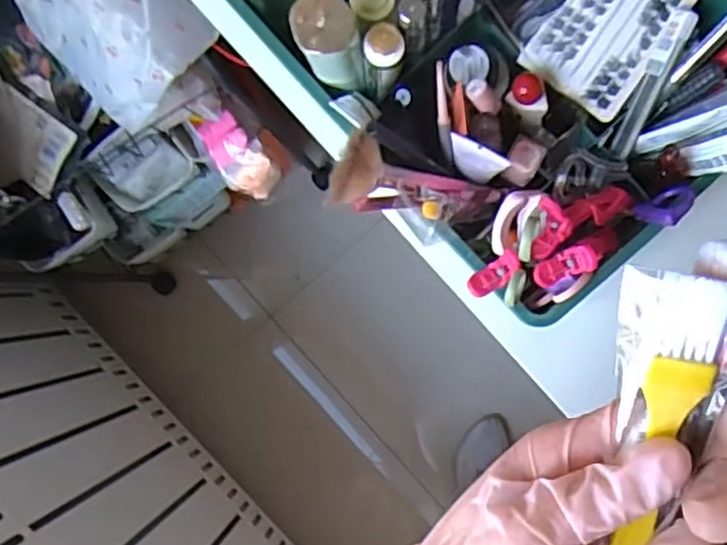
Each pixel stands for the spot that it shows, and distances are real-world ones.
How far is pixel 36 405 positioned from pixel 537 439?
814mm

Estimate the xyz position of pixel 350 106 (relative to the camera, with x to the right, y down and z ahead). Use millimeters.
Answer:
(-6, -93, 397)

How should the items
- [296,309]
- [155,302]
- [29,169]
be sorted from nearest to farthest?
[29,169] < [155,302] < [296,309]

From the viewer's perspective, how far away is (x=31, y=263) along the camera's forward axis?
878 mm

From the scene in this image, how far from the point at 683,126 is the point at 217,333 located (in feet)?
3.368

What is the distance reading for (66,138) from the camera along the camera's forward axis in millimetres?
735

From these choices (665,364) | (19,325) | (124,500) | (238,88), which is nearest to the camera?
(665,364)

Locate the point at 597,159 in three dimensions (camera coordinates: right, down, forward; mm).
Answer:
(151, -72, 429)

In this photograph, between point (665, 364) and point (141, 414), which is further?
point (141, 414)

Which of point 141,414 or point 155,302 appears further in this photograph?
point 155,302

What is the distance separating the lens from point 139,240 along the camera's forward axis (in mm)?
1059

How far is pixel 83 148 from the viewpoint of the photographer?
29.18 inches

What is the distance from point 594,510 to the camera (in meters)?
0.209

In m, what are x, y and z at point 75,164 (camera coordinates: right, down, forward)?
(-0.289, -0.107, 0.745)

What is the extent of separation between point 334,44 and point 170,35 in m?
0.270

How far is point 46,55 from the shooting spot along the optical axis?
0.736m

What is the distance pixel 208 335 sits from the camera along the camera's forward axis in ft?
4.233

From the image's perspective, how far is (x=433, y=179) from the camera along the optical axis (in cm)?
41.3

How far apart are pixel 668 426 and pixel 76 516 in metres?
0.739

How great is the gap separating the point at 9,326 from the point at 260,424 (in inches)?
20.70

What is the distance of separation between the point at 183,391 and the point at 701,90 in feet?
3.611

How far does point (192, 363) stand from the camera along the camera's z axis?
130.0 centimetres

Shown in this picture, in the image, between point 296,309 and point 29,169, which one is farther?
point 296,309
